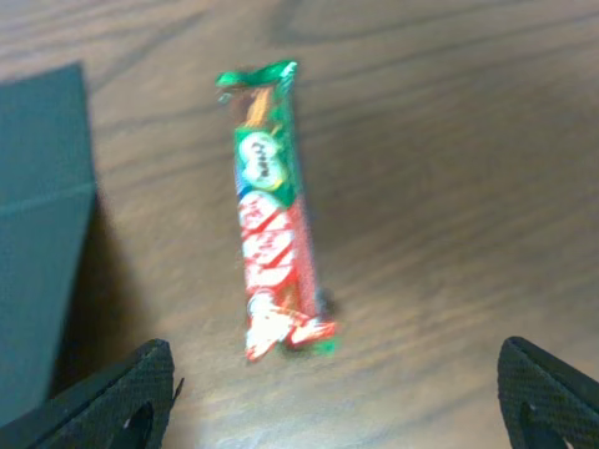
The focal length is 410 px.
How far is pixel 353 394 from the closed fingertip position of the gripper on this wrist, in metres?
0.09

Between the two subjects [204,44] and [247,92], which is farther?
[204,44]

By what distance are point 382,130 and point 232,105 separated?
2.94 inches

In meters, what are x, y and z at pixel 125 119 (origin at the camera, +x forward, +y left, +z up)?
(0.224, 0.093, 0.057)

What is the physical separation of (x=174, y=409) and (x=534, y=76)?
0.780 ft

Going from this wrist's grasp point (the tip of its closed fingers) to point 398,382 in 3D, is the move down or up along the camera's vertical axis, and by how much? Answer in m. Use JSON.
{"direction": "down", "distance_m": 0.035}

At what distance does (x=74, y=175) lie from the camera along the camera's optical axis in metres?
0.22

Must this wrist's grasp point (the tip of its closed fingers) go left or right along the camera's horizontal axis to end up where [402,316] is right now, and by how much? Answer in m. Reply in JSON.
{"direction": "right", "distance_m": 0.040}

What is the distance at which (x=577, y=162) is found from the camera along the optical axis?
0.18 meters

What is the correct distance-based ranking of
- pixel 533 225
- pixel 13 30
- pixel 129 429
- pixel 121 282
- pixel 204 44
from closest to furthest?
pixel 129 429 → pixel 533 225 → pixel 121 282 → pixel 204 44 → pixel 13 30

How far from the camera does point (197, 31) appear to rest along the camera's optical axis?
23.0 centimetres

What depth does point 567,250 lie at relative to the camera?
0.578ft

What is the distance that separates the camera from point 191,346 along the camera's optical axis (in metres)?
0.19

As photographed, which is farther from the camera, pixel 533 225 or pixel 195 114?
pixel 195 114

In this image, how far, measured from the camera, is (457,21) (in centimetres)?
20.9

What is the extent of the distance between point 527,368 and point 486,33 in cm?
18.9

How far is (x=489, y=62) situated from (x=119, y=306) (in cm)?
22.2

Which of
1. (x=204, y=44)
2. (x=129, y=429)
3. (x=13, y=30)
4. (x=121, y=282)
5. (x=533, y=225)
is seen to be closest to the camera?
(x=129, y=429)

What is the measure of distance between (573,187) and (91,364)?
243 mm

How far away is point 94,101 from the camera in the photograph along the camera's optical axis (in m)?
0.23

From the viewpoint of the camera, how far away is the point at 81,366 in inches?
7.78

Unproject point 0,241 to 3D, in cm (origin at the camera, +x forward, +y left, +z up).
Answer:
(20.4, 14.2, -0.8)

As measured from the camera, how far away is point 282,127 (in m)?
0.19

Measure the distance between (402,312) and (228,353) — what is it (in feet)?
0.27

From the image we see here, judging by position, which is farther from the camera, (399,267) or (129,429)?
(399,267)

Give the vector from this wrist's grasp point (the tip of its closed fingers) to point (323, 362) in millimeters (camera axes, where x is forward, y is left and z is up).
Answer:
(87, -4, -28)

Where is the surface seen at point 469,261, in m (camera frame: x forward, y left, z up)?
(0.182, -0.079, -0.017)
